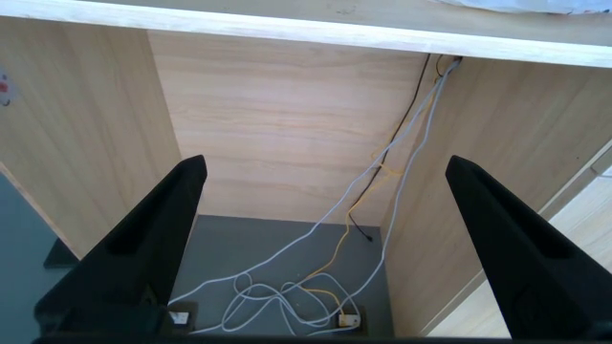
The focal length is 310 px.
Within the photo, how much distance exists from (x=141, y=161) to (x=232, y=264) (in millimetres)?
531

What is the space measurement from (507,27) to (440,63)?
573 millimetres

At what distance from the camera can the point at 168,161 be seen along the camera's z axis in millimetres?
992

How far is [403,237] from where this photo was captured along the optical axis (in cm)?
104.4

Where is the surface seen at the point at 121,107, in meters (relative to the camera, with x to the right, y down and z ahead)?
(-0.416, -0.163, 0.727)

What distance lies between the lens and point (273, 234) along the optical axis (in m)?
1.269

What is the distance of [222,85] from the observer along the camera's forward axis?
2.934 ft

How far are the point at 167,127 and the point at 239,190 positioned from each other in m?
0.350

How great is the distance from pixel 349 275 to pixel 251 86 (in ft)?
2.424

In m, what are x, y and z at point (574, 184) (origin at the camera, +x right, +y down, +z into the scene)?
(0.360, 0.007, 0.439)

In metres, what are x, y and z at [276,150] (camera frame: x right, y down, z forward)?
(-0.097, -0.094, 1.053)

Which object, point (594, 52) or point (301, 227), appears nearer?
point (594, 52)

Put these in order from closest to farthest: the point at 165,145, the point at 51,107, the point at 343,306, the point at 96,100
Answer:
1. the point at 51,107
2. the point at 96,100
3. the point at 165,145
4. the point at 343,306

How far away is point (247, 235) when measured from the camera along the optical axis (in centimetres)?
126.4

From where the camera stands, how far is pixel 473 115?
0.698 m

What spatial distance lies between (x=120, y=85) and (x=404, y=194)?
85.3 centimetres

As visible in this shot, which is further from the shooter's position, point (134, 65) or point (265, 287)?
point (265, 287)

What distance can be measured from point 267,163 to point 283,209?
24.7 centimetres

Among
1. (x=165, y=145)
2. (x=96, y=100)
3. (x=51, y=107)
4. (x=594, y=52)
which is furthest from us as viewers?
(x=165, y=145)

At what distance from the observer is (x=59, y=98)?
1.802 ft

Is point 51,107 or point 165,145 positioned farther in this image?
point 165,145

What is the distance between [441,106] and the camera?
0.840 meters

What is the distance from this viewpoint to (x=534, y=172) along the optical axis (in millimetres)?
514
